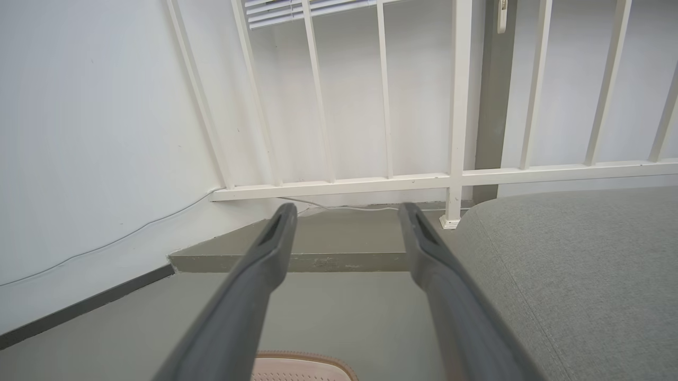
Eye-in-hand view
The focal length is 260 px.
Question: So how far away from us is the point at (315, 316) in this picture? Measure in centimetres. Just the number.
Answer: 69.2

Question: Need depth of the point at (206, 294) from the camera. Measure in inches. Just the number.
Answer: 32.5

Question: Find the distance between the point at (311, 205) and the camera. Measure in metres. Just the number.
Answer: 1.171

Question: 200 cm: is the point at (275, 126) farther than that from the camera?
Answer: No.

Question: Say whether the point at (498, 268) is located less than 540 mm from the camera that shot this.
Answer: Yes.

